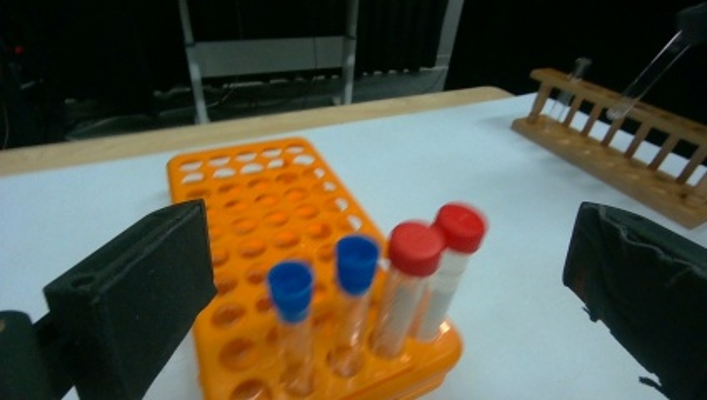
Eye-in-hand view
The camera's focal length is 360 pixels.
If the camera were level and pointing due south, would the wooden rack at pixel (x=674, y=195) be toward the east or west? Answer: west
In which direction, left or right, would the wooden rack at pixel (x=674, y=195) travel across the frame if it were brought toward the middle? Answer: left
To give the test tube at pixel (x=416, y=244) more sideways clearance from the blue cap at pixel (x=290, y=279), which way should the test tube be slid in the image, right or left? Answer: right
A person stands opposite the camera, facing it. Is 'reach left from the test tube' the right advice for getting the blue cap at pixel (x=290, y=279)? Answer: no
